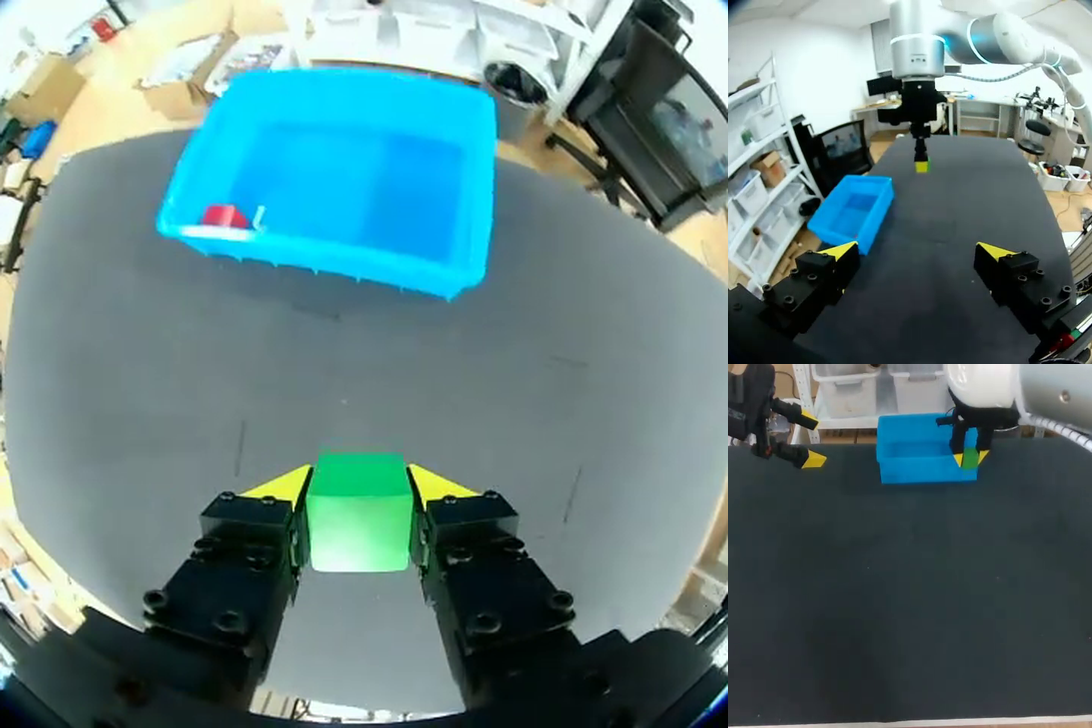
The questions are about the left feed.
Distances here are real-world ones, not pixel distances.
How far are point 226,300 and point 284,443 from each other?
0.409ft

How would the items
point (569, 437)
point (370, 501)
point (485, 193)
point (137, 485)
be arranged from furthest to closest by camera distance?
point (137, 485) > point (569, 437) > point (485, 193) > point (370, 501)

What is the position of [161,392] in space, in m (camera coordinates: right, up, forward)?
(-0.183, -0.026, 0.248)

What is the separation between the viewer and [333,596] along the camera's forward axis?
23.8 cm

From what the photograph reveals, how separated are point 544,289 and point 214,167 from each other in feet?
0.975

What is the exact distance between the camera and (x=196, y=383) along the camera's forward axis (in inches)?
9.68

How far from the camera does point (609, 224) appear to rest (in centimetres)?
22.8

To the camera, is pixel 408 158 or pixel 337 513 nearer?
pixel 337 513

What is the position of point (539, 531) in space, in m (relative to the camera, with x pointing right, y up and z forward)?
(0.155, -0.152, 0.228)

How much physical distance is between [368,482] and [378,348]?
0.147 metres

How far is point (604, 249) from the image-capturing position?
0.228 metres

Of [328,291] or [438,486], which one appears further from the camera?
[328,291]

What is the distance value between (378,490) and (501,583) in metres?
0.049

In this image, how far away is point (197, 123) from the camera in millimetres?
1041

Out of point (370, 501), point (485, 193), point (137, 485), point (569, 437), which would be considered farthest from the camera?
point (137, 485)

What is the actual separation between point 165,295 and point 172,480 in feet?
0.561

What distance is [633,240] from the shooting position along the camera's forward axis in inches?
8.89

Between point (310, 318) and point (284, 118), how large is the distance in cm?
20.1

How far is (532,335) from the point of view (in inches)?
9.12

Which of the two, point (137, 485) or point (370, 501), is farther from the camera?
point (137, 485)

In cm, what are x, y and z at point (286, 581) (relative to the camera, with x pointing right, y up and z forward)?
(-2.0, -5.7, 6.9)

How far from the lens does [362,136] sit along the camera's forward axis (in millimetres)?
238

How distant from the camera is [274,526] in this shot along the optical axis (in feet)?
0.245
